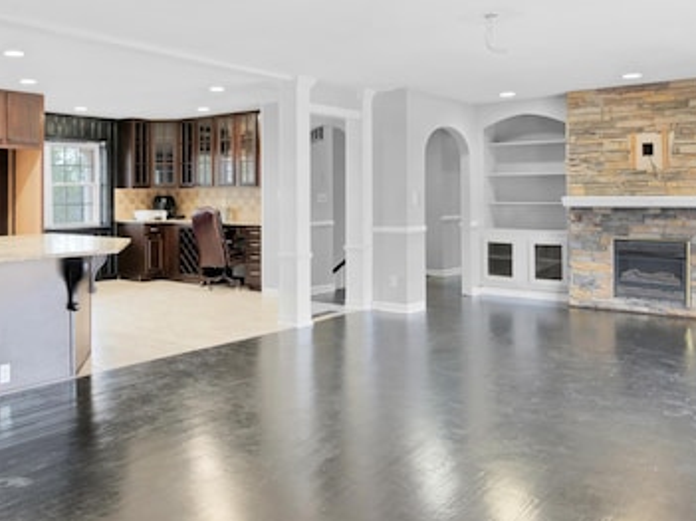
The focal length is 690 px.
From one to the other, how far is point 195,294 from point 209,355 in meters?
3.40

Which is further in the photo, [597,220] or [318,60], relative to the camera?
[597,220]

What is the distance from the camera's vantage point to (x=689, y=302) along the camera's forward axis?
7714 mm

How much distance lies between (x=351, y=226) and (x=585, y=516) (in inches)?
209

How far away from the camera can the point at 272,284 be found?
9.11m

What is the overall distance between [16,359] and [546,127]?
735cm

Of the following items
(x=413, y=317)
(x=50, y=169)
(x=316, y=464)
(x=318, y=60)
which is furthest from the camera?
(x=50, y=169)

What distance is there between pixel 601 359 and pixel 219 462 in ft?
11.4

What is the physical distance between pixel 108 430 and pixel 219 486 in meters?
0.99

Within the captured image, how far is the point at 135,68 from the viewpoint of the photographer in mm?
6172

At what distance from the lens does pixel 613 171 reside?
793 cm

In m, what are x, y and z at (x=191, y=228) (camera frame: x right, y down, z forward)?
(-2.25, -0.46, 9.65)

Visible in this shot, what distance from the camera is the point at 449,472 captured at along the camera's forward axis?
3281 mm

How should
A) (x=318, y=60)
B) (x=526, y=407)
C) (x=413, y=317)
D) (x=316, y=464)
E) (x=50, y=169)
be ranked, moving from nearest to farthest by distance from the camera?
(x=316, y=464) < (x=526, y=407) < (x=318, y=60) < (x=413, y=317) < (x=50, y=169)

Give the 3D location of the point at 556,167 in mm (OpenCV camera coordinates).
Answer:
(2619, -1206, 9061)

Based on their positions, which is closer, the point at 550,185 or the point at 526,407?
the point at 526,407

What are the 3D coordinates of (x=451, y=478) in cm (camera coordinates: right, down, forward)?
(45, 97, 321)

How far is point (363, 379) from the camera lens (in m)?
4.90

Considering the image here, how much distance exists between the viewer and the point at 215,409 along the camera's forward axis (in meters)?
4.11

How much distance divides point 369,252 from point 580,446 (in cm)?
448

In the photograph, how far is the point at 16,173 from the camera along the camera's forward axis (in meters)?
7.59

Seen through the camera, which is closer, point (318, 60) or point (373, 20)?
point (373, 20)

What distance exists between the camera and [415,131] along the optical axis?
787 cm
